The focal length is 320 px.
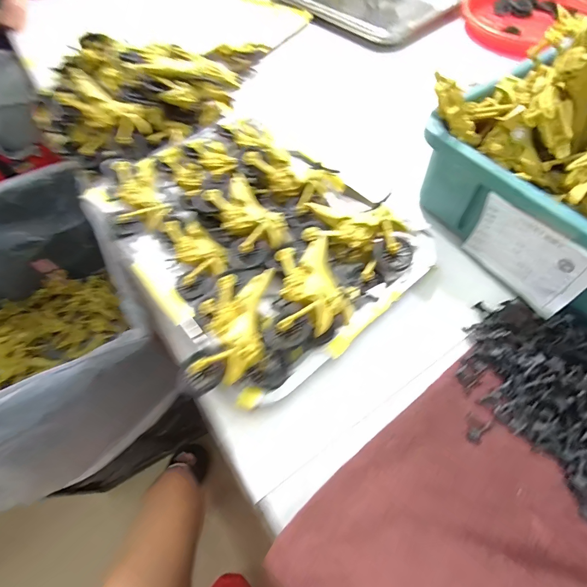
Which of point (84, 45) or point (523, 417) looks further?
point (84, 45)

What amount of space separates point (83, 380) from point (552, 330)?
1.743ft

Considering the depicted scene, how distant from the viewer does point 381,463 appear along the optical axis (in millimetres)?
254

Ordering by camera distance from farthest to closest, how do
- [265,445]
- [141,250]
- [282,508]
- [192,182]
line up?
[192,182] > [141,250] > [265,445] > [282,508]

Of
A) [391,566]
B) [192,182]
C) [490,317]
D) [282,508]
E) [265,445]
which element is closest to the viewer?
[391,566]

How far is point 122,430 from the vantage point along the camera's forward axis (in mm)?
515

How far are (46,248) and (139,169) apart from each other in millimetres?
442

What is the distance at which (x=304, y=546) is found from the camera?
23.1 centimetres

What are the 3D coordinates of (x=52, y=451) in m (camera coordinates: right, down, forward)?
(-0.333, 0.218, 0.448)

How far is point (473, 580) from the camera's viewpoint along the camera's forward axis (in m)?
0.219

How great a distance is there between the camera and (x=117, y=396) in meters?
0.479

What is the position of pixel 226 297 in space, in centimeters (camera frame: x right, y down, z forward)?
(-6.1, 0.4, 29.5)

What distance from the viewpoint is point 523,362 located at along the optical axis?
279mm

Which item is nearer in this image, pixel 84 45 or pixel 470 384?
pixel 470 384

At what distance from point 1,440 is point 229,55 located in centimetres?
65.7

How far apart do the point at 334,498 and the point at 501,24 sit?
0.820 metres

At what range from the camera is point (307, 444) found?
0.275 meters

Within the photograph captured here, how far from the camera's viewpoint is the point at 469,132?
0.298 metres

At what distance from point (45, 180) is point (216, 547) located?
3.240 ft

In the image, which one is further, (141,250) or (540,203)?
(141,250)

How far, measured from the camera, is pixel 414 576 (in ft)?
0.716

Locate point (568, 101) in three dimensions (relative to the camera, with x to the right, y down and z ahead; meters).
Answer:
(0.226, -0.157, 0.266)

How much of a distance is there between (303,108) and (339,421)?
56.3 centimetres
